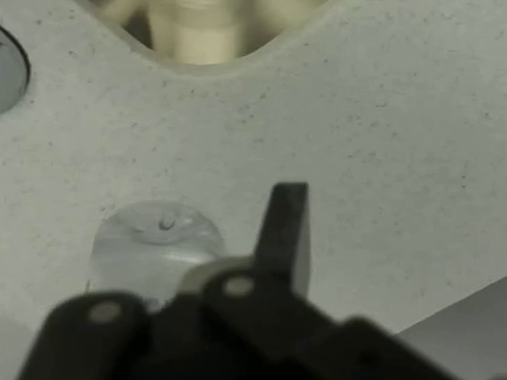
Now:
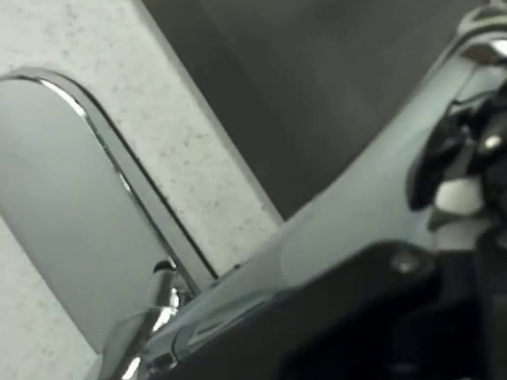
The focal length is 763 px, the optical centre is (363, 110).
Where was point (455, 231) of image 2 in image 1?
moved
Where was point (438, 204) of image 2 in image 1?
moved
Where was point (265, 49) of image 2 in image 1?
out of view
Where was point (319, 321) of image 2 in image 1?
on the gripper
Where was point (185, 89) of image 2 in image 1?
out of view
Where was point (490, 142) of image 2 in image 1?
moved
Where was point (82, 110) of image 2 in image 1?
out of view
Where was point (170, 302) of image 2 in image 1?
out of view
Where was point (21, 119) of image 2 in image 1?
out of view
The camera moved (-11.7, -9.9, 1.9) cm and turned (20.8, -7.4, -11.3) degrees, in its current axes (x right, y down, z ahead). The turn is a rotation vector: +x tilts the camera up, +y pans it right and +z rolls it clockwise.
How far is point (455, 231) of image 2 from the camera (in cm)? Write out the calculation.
Same point in image 1: it moved, so can't triangulate
Estimated depth ~ 14.7 cm
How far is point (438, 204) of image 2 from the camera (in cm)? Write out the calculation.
Same point in image 1: it moved, so can't triangulate
Estimated depth ~ 15.2 cm
